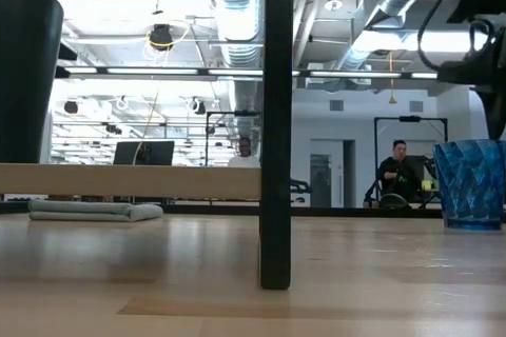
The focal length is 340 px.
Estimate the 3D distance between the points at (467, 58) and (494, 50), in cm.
3.6
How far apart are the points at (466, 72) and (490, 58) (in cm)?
8.2
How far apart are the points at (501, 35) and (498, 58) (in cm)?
2.9
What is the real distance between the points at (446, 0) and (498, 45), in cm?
9.1
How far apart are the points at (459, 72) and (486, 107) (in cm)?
8.5
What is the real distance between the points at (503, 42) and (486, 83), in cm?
7.2
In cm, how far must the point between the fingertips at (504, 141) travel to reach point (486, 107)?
5.3
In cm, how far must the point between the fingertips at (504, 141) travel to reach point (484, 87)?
8.6
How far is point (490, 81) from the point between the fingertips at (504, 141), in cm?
10.2
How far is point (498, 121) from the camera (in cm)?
43.6
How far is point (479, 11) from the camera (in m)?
0.411
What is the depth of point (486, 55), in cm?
46.1
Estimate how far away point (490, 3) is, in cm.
40.0
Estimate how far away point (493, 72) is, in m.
0.404
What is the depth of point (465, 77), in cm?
40.7
